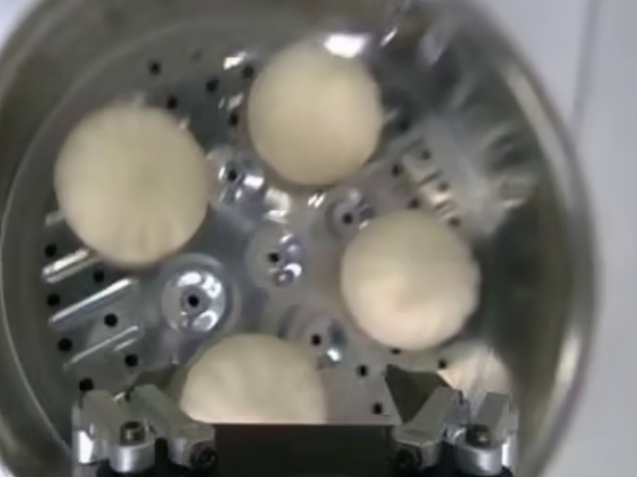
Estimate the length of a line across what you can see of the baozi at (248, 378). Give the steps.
Real size ≈ 6.7 cm
Edges: (184, 378), (320, 378)
Apparent size = 320 - 184 = 136 px
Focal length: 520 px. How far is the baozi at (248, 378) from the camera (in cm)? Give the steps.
Depth = focal length × real size / apparent size = 520 × 6.7 / 136 = 25.6 cm
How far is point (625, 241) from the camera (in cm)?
45.5
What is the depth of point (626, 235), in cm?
45.5
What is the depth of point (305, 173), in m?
0.281
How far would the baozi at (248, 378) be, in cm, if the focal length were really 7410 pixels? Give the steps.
Depth = focal length × real size / apparent size = 7410 × 6.7 / 136 = 365.1 cm
